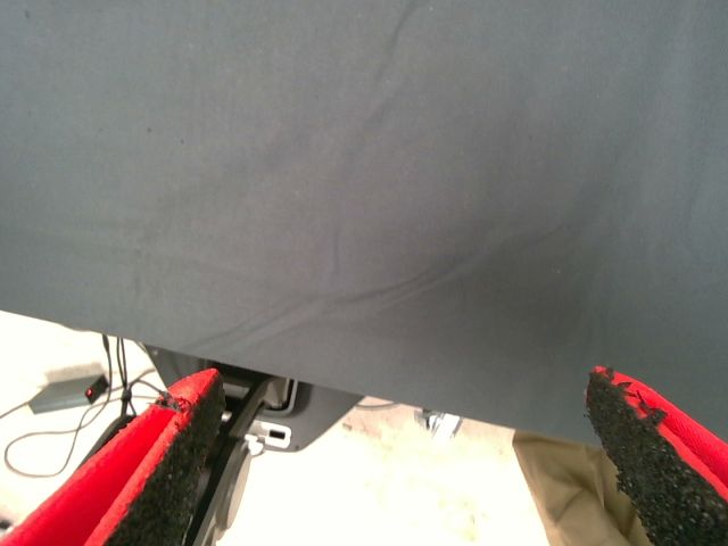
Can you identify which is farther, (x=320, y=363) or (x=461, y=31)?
(x=320, y=363)

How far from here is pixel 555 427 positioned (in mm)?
270

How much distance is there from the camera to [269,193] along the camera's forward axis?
0.239 m

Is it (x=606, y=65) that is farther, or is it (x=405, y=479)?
(x=405, y=479)

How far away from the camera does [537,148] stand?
0.226 m

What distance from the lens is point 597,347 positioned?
0.845 ft

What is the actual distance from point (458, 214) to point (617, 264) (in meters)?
0.094

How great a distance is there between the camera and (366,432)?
1218 millimetres

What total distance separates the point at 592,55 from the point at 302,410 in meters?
0.955

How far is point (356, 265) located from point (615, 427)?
17.5cm

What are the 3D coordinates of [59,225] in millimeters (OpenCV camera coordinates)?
(-179, -23, 248)

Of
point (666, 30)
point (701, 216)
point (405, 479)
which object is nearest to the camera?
point (666, 30)

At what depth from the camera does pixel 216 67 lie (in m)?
0.220

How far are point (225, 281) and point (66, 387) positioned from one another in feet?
4.150

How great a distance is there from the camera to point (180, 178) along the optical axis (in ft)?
0.790

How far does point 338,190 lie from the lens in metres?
0.237

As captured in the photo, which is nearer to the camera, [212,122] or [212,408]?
[212,408]

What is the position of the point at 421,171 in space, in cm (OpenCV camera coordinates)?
(2.7, -5.1, 23.2)

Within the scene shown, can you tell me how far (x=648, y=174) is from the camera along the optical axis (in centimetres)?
22.7

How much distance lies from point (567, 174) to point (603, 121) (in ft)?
0.101

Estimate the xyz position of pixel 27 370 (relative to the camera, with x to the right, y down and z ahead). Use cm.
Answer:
(-96.0, 29.0, 120.9)

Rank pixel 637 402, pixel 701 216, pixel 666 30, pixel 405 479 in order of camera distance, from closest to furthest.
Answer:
pixel 637 402, pixel 666 30, pixel 701 216, pixel 405 479

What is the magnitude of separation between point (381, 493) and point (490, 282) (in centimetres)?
119.4
